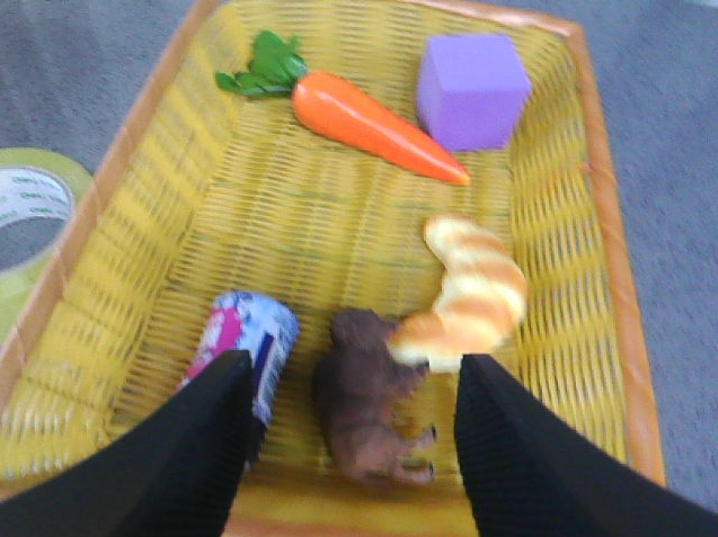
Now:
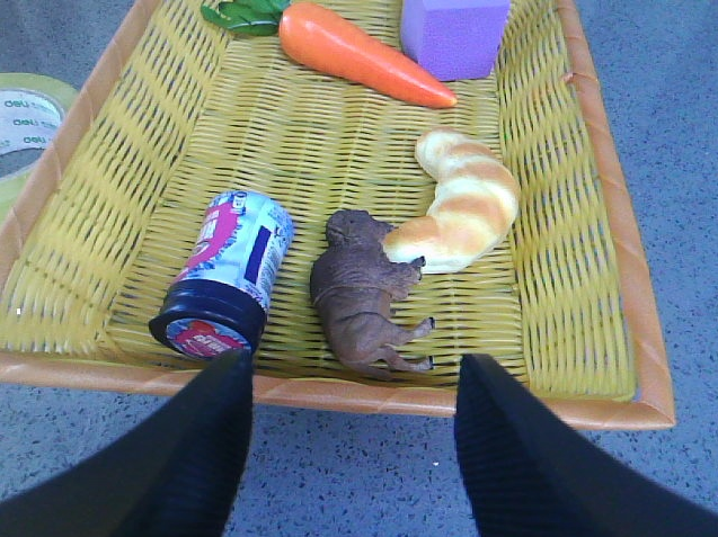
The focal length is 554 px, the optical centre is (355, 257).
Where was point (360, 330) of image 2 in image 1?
[361, 443]
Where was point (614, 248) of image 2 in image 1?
[622, 373]
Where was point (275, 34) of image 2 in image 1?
[289, 98]
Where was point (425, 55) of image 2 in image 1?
[440, 128]
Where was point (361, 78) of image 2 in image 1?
[374, 151]
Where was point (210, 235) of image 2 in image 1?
[214, 344]
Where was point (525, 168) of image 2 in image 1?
[535, 257]
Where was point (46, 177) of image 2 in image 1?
[51, 287]
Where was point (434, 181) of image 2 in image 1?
[442, 266]
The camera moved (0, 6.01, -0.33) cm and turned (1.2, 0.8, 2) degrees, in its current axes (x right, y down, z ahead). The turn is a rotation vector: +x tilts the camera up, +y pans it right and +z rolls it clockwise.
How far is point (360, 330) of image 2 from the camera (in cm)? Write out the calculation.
In image 1: (361, 443)
Lens distortion: small
Without the rotation = (361, 443) rotated by (-1.2, -0.8, -2) degrees = (360, 456)
Shift in y = 456 - 330 = 126 px
Pixels from centre = 456 - 257 = 199 px
Depth = (focal length * move down - pixels from centre * move ahead) / shift = (554 * 6.01 - 199 * (-0.33)) / 126 = (3329.54 - (-65.67)) / 126 = 3395.21 / 126 = 26.9 cm
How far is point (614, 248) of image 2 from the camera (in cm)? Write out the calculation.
In image 1: (622, 373)
Lens distortion: small
Without the rotation = (622, 373) rotated by (-1.2, -0.8, -2) degrees = (618, 375)
Shift in y = 375 - 248 = 127 px
Pixels from centre = 375 - 257 = 118 px
Depth = (focal length * move down - pixels from centre * move ahead) / shift = (554 * 6.01 - 118 * (-0.33)) / 127 = (3329.54 - (-38.94)) / 127 = 3368.48 / 127 = 26.5 cm
